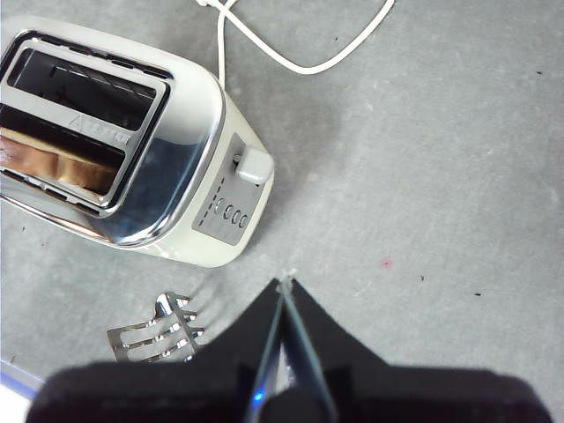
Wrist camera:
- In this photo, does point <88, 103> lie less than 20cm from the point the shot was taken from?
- no
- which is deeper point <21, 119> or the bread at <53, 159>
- point <21, 119>
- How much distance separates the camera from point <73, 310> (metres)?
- 0.472m
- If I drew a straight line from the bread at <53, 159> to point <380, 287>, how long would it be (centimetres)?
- 31.1cm
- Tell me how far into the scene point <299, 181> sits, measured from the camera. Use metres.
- 0.453m
